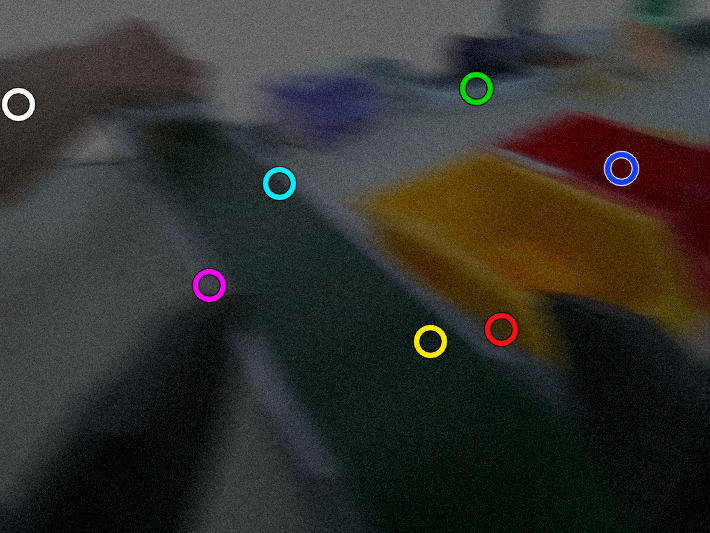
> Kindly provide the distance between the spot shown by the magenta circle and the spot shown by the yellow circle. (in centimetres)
That's roughly 11.9 centimetres.
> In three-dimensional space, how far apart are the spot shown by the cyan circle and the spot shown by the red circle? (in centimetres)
roughly 19.0 centimetres
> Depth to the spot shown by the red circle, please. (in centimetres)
Approximately 21.9 centimetres.
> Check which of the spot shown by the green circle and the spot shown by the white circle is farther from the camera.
The spot shown by the green circle, I'd say.
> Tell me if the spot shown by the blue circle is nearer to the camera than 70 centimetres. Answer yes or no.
Yes.
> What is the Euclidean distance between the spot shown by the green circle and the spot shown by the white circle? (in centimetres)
Somewhere around 52.7 centimetres.
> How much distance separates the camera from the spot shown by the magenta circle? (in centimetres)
Roughly 22.9 centimetres.
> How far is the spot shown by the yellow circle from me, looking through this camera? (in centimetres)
Around 18.4 centimetres.
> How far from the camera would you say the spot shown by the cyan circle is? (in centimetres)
32.2 centimetres.
